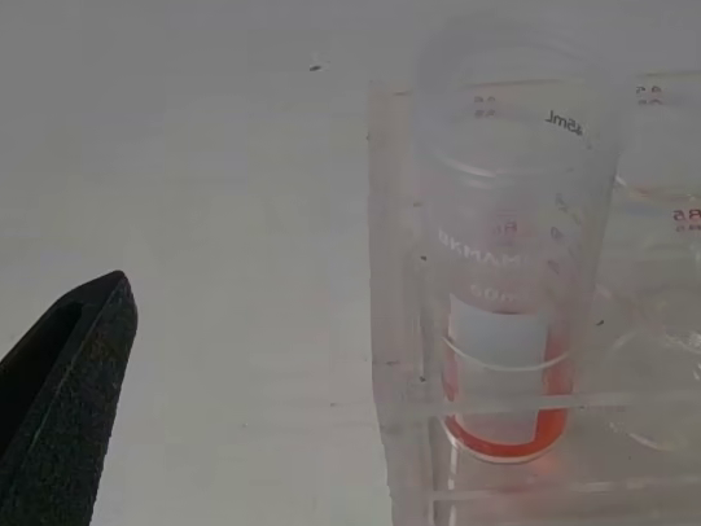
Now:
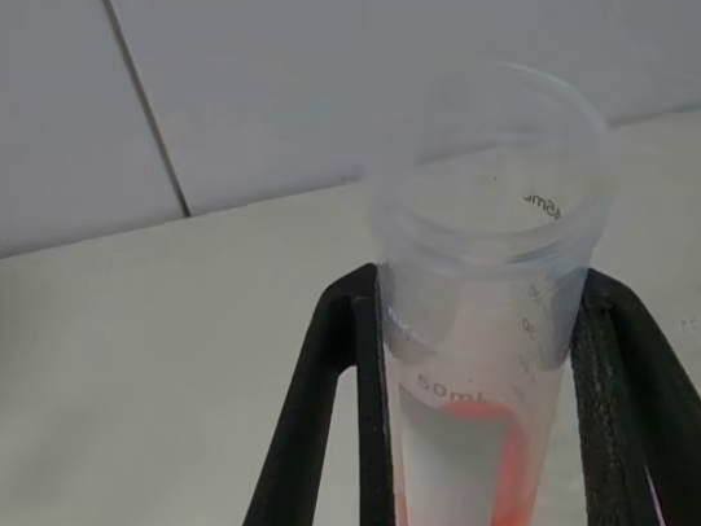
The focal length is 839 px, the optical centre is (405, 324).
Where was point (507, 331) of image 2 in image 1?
moved
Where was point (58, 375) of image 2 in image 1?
out of view
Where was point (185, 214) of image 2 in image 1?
out of view
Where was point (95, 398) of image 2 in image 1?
out of view
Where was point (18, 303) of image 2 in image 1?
out of view
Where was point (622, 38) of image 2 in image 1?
out of view
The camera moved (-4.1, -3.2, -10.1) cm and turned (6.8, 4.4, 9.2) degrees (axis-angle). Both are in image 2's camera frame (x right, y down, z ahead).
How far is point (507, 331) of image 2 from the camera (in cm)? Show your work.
In image 1: it moved, so can't triangulate
Depth ≈ 11.0 cm
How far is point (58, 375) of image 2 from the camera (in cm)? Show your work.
In image 1: out of view, so can't triangulate
Depth ≈ 39.3 cm
